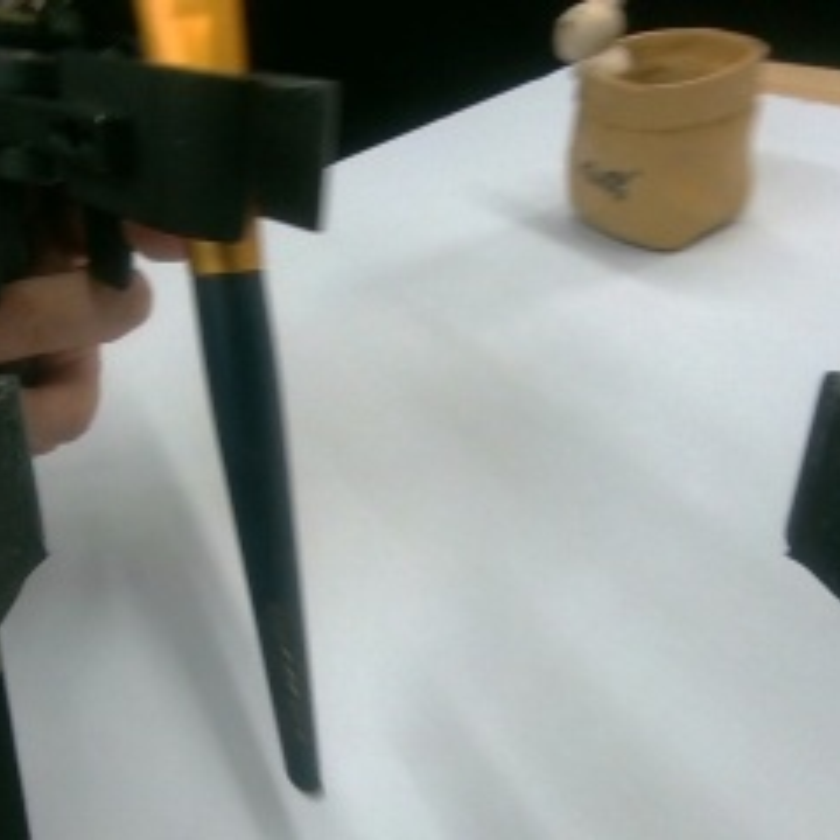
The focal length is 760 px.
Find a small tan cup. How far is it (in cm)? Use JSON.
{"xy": [663, 138], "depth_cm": 32.0}
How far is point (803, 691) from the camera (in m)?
0.185
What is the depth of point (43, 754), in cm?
22.0
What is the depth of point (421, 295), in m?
0.371
